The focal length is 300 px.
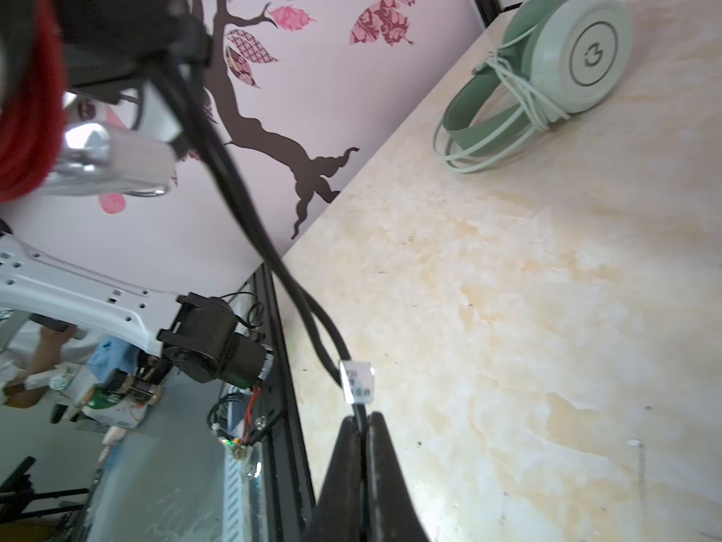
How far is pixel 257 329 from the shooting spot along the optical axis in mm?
545

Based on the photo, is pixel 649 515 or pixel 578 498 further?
pixel 578 498

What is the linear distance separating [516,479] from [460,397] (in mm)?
63

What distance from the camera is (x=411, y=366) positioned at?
1.016 feet

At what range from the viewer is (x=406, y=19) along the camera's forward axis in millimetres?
611

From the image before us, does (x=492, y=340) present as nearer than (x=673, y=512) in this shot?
No

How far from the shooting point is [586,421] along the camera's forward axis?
0.657 feet

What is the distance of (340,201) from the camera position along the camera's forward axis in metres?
0.624

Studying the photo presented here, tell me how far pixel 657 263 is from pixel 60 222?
0.849m

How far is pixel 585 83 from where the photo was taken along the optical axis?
0.984 feet

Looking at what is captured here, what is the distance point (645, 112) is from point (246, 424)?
55.1cm

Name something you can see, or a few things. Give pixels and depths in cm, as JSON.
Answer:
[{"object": "mint-green headphones", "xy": [566, 62], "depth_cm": 28.7}]

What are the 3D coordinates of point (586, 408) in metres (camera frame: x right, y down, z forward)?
(0.148, 0.084, 0.203)

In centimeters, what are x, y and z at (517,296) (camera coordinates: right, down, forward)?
(14.1, 2.0, 27.3)

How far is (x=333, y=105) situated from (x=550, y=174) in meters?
0.476

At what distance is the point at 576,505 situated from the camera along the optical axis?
185mm

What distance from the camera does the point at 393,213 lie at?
47.5cm

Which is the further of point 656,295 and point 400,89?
point 400,89
